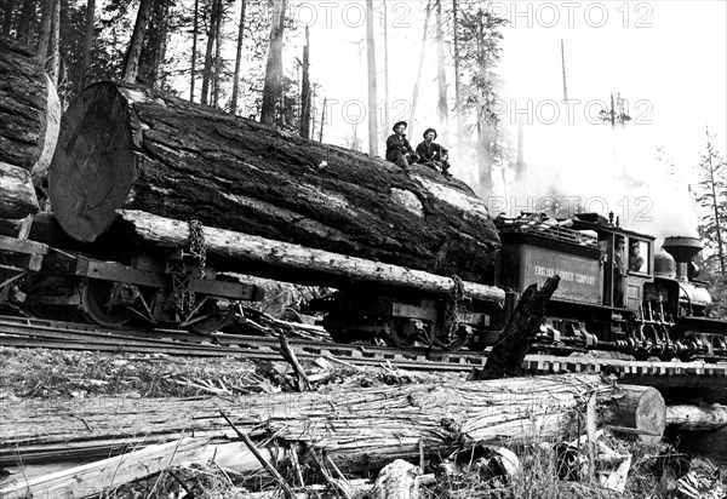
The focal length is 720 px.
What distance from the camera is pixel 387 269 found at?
1053 centimetres

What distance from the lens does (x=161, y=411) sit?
351cm

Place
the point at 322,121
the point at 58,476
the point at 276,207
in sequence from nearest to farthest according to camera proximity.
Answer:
1. the point at 58,476
2. the point at 276,207
3. the point at 322,121

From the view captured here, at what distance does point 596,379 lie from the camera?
18.3ft

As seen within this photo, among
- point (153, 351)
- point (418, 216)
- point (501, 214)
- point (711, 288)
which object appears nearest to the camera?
point (153, 351)

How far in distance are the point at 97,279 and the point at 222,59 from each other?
917 inches

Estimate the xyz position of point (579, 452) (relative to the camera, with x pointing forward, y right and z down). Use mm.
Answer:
(4906, 1468, 1377)

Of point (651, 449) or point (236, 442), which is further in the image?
point (651, 449)

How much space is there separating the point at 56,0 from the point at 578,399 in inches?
655

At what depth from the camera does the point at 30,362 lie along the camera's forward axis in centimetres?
598

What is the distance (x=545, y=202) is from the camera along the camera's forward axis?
23.6m

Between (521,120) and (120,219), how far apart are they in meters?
32.8

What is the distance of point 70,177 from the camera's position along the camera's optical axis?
9.12m

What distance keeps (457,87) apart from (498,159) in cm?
908

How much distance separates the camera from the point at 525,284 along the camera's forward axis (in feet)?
41.7

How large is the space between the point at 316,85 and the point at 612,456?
36121 mm

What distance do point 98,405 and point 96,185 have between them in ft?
18.7

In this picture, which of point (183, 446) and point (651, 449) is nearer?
point (183, 446)

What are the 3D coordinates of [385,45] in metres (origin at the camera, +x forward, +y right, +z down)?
(29.50, 0.91, -8.33)

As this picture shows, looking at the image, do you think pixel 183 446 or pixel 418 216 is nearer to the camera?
pixel 183 446

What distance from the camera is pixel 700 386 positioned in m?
8.44

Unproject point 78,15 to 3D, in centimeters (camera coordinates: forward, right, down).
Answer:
(2761, -1090, -895)

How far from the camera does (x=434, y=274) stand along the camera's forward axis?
1145 cm
